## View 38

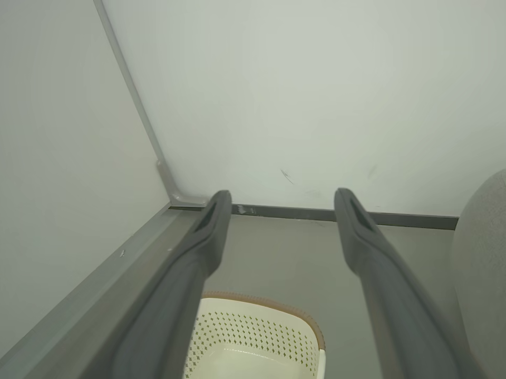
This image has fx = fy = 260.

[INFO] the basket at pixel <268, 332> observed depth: 526 mm
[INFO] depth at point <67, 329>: 737 mm
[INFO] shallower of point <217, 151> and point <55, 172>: Point <55, 172>
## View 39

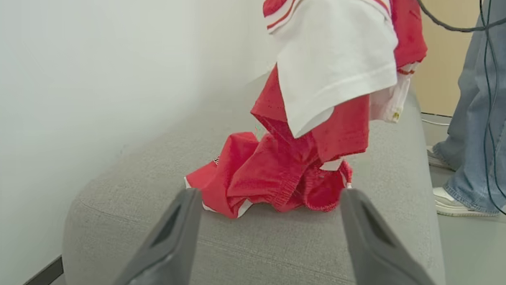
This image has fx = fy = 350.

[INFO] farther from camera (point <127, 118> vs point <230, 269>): Point <127, 118>
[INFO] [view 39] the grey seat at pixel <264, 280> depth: 442 mm
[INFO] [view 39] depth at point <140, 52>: 1002 mm
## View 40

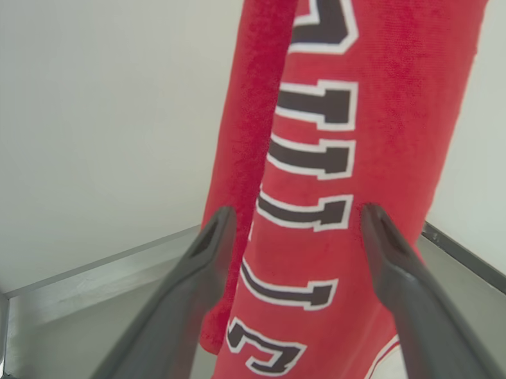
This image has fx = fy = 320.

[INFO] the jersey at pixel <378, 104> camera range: 102 mm
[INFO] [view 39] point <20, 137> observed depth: 727 mm
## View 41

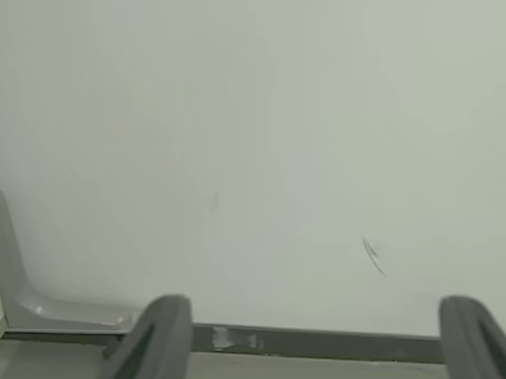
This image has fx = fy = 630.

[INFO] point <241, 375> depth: 887 mm
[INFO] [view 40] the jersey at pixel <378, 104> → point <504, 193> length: 754 mm
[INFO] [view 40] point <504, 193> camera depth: 651 mm
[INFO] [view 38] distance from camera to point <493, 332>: 300 mm
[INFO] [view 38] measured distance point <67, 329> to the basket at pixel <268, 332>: 596 mm
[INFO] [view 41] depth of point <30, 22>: 773 mm
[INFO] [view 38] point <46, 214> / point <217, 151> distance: 517 mm
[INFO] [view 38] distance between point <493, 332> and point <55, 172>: 948 mm
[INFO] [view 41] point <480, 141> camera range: 764 mm
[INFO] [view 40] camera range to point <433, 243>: 859 mm
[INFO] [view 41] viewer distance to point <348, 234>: 840 mm
